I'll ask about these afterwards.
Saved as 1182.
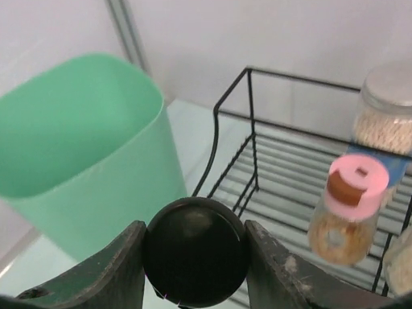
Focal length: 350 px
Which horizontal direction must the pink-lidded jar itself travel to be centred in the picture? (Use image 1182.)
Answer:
left
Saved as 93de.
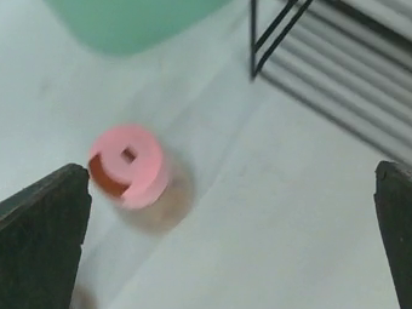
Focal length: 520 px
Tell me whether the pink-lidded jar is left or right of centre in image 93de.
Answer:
left
